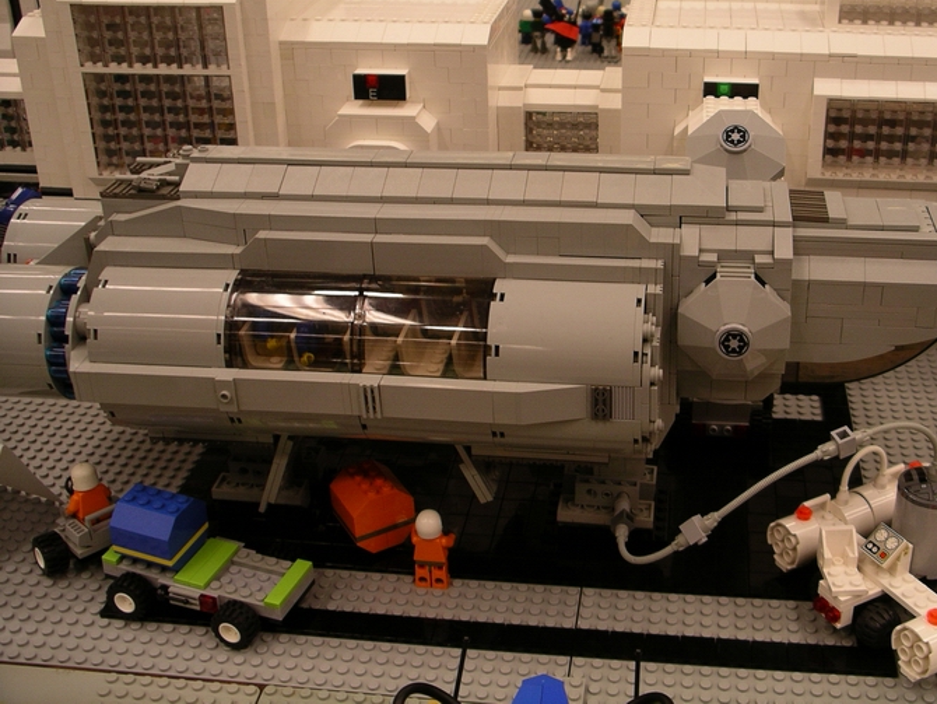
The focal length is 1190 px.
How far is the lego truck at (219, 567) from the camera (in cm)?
55.4
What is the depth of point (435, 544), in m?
0.56
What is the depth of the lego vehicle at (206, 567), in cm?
55.4
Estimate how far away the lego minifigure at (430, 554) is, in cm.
57.2
